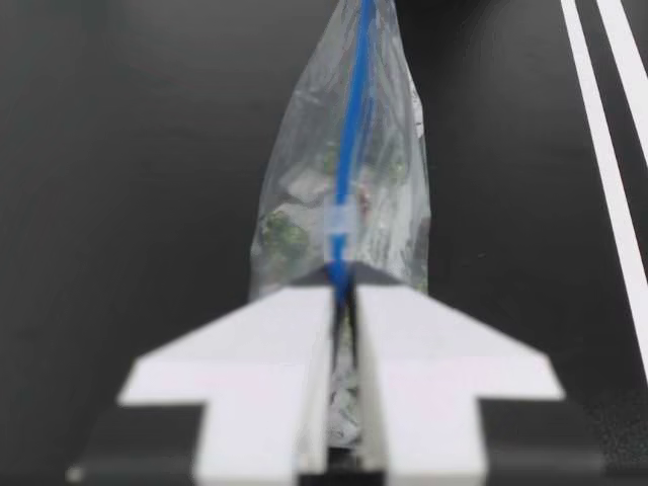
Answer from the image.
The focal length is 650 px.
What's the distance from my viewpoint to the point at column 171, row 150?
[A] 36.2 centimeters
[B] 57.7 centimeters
A
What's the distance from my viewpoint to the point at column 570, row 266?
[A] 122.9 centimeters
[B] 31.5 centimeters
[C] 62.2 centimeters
B
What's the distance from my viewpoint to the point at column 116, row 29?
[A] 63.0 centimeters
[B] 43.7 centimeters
B
